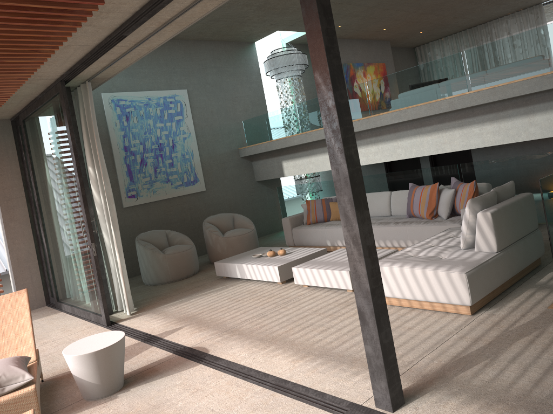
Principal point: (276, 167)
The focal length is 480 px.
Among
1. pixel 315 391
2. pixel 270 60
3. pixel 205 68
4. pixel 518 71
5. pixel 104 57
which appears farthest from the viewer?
pixel 270 60

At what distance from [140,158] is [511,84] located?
6130 mm

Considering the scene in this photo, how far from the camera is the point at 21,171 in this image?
24.4 feet

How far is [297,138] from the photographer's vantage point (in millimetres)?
8812

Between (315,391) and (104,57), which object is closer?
(315,391)

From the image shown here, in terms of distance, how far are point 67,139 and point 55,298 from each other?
8.94 ft

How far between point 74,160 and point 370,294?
163 inches

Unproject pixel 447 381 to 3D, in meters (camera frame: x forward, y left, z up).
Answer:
(2.93, -1.05, -1.32)

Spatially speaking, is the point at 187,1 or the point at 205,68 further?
the point at 205,68

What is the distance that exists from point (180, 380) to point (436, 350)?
6.40 ft

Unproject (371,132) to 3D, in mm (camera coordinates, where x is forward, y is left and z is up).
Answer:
(7904, -1570, 566)

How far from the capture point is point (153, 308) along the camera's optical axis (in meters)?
6.00

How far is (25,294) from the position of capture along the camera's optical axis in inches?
169

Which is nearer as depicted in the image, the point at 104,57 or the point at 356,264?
the point at 356,264

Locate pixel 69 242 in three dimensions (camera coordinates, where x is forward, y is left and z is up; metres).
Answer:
(6.19, 2.69, -0.98)

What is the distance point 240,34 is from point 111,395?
25.6 feet

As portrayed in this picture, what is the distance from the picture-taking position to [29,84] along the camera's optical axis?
561 cm

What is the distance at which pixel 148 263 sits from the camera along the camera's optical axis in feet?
24.0

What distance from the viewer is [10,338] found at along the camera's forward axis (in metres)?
4.03

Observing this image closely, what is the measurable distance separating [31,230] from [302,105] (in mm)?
5022

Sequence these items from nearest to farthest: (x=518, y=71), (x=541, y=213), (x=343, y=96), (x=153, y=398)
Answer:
1. (x=343, y=96)
2. (x=153, y=398)
3. (x=518, y=71)
4. (x=541, y=213)

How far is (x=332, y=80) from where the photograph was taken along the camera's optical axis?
8.82 feet

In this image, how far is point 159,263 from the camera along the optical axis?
7277mm
